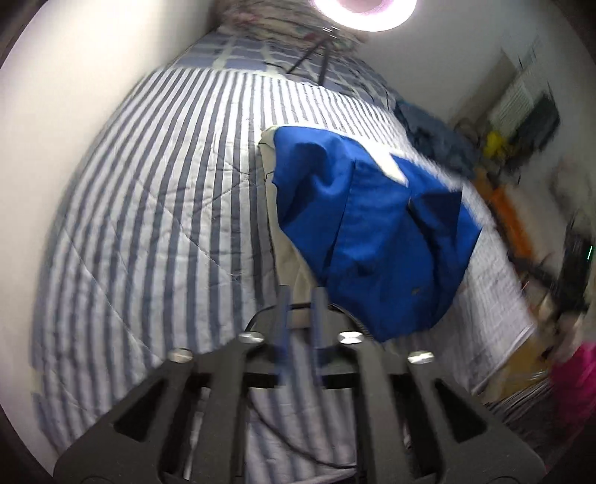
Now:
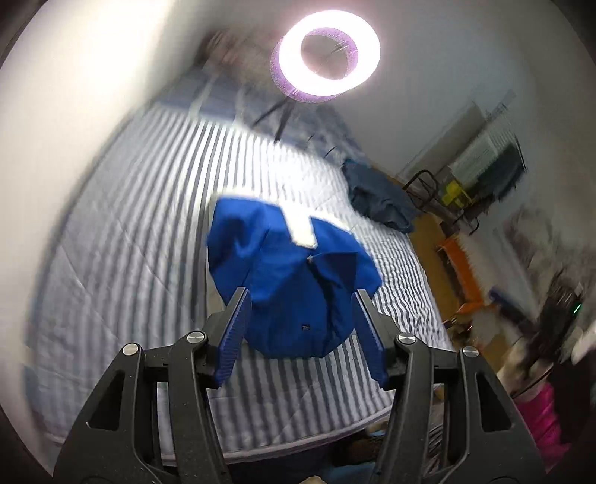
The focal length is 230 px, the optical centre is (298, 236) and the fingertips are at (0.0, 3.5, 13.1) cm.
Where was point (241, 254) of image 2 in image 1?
[327, 194]
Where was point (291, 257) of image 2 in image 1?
[392, 196]
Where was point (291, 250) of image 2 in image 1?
[389, 187]
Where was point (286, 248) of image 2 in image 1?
[383, 184]
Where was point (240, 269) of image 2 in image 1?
[329, 215]
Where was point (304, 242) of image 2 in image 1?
[398, 178]
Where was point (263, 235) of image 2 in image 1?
[351, 168]
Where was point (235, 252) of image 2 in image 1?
[318, 193]
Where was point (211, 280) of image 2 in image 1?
[284, 239]
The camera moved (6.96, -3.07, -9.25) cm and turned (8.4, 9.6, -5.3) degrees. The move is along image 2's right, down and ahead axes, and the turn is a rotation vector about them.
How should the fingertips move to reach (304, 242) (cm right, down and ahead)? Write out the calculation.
Match in image 1: (398, 178)
Lens distortion: too large to triangulate
Estimated depth ≈ 36.9 cm
Right of the camera = (x − centre x) × depth / focal length = (304 − 298) × 36.9 / 230 = 1.0 cm
Down from the camera = (y − centre y) × depth / focal length = (242 − 236) × 36.9 / 230 = 1.0 cm
From the fingertips = (right, down, depth) − fingertips = (1.0, 1.0, 36.9) − (0.0, 3.5, 13.1) = (1.0, -2.5, 23.8) cm
Between the fingers? no
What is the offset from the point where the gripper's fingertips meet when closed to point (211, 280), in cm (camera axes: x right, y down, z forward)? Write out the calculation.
Match in image 1: (284, 239)
Lens distortion: too large to triangulate
Estimated depth ≈ 31.7 cm
Right of the camera ≈ -12.8 cm
Down from the camera ≈ 6.5 cm
From the fingertips = (right, down, depth) − fingertips = (-12.8, 6.5, 31.7) − (0.0, 3.5, 13.1) = (-12.8, 3.0, 18.6) cm
Between the fingers? no
